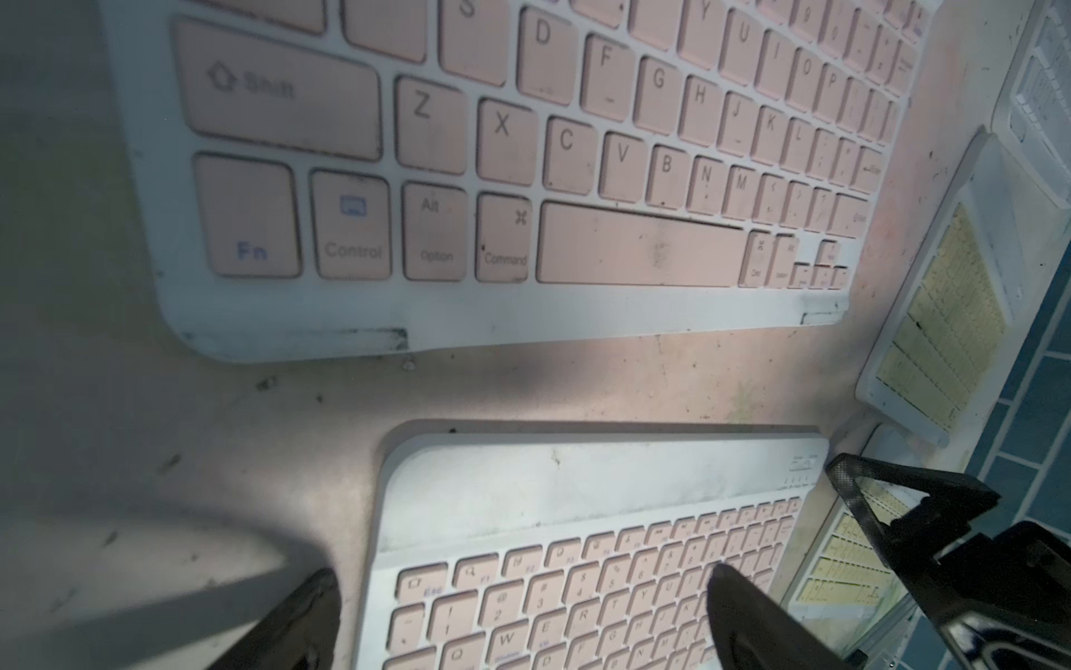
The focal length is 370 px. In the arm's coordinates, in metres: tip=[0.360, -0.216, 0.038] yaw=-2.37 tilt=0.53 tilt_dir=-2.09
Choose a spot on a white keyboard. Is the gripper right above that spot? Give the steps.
White keyboard: pixel (414, 175)
Spot straight below the gripper: (488, 513)
Error right in the picture ≈ -0.015 m
Error up in the picture ≈ 0.087 m
Picture right, in the arm's axes = (cos(yaw), sin(yaw)) = (cos(-2.37), sin(-2.37)) = (-0.717, -0.697)
Picture up, in the arm's axes = (-sin(yaw), cos(yaw)) = (0.697, -0.717)
Move = error right × picture right + error up × picture up = -0.015 × (-0.717, -0.697) + 0.087 × (0.697, -0.717) = (0.071, -0.052) m
Target = tip + move = (0.360, -0.216) + (0.071, -0.052) = (0.431, -0.268) m
Distance to move = √(0.071² + (-0.052)²) = 0.088 m
Lined up (within 0.02 m)? 0.088 ≥ 0.02, so no
